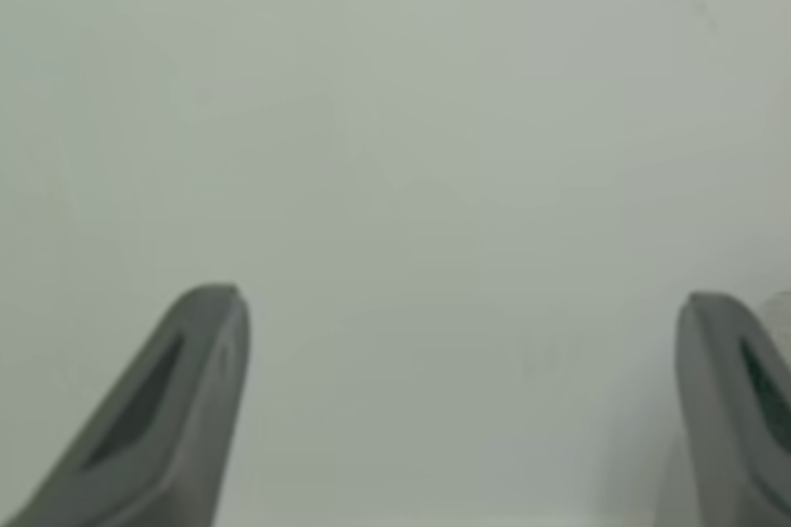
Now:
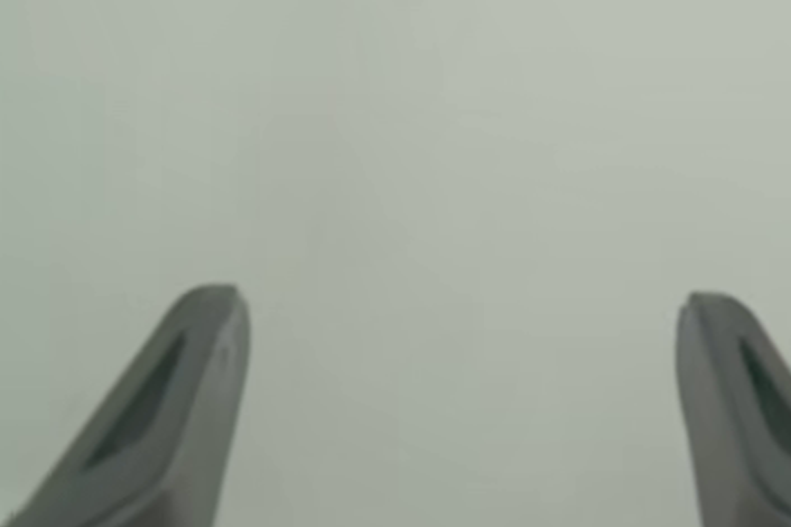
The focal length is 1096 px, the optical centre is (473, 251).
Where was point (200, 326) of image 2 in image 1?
on the gripper
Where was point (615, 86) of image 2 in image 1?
out of view
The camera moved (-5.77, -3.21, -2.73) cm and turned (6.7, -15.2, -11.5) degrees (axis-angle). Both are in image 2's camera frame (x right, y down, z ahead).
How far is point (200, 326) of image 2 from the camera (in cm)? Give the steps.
Same point in image 1: it moves with the camera, so can't triangulate
Depth by eye ~ 10.0 cm
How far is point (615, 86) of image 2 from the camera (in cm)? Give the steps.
Same point in image 1: out of view, so can't triangulate
Depth by eye ~ 61.6 cm
